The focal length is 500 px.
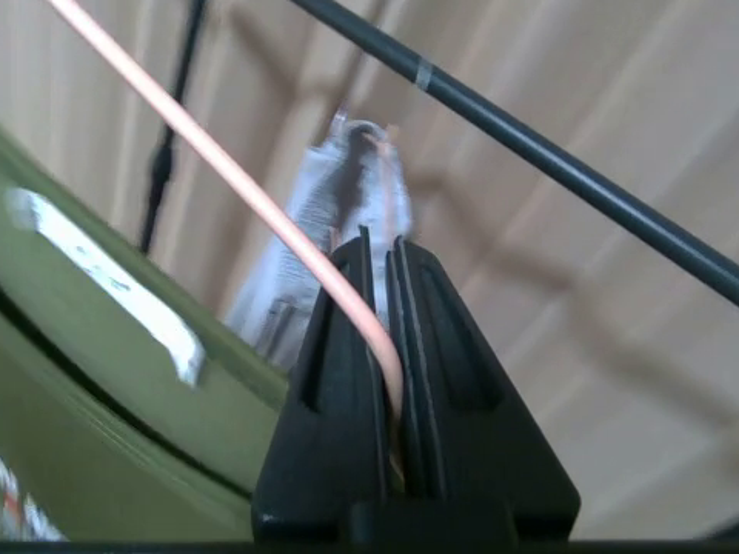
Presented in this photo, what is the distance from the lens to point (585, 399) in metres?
0.659

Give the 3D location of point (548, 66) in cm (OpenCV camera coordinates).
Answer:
(17.7, -20.8, 50.4)

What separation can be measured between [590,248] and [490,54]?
23.9cm

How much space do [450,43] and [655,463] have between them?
0.578m

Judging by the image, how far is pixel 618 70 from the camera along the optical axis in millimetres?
485

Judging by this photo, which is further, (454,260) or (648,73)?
(454,260)

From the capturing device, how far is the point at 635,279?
0.567 metres

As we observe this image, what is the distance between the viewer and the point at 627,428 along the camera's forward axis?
0.650m

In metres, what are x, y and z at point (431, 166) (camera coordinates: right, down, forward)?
(0.075, -0.133, 0.615)

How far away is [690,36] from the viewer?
45.5 centimetres

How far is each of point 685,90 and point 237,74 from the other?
0.513 metres

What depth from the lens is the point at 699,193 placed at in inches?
19.79

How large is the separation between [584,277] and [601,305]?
3.9 centimetres

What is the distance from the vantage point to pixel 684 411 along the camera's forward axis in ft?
1.993

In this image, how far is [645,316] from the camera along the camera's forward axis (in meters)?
0.578

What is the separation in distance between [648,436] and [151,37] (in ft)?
2.838

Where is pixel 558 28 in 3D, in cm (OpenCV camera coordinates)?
(18.0, -23.7, 48.6)

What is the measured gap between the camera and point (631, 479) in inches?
26.89

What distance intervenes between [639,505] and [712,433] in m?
0.164

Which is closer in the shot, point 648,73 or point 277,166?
point 648,73
